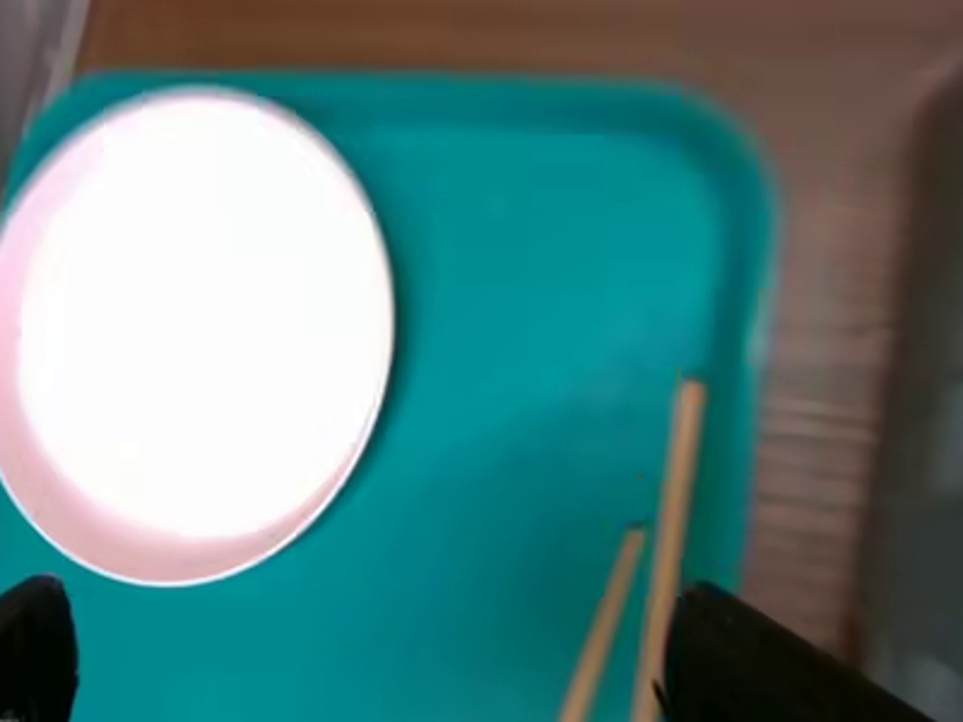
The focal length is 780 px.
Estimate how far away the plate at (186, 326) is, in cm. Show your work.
Actual size ≈ 17.9 cm
Opposite edges: (123, 581), (244, 98)
Size in the image = sqrt((244 - 123)^2 + (581 - 98)^2) = 498 px
Depth = focal length * actual size / size in the image = 780 * 17.9 / 498 = 28.0 cm
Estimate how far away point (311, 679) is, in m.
0.273
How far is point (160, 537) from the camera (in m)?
0.288
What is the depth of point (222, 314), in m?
0.296
